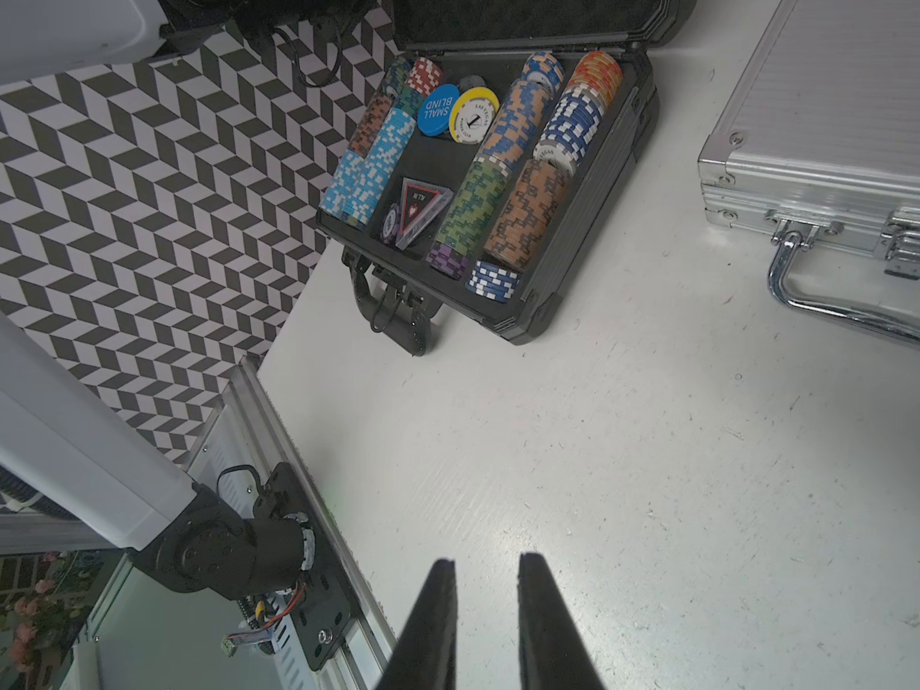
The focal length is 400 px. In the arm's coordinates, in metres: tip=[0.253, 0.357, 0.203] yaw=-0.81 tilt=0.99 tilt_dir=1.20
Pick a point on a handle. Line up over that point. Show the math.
Handle: pixel (905, 328)
Going straight down, the gripper lands at: (625, 541)
Offset right in the image ≈ 0.146 m
Offset up in the image ≈ 0.093 m
Image right, in the arm's axes = (cos(yaw), sin(yaw)) = (cos(-0.81), sin(-0.81)) = (0.689, -0.724)
Image up, in the arm's axes = (-sin(yaw), cos(yaw)) = (0.724, 0.689)
Move = offset right * image right + offset up * image up = 0.146 * (0.689, -0.724) + 0.093 * (0.724, 0.689) = (0.168, -0.042) m
Goal = tip + move = (0.253, 0.357) + (0.168, -0.042) = (0.421, 0.315) m
Distance to move = sqrt(0.168^2 + (-0.042)^2) = 0.173 m
Lined up before the move (within 0.02 m)? 0.173 >= 0.02, so no
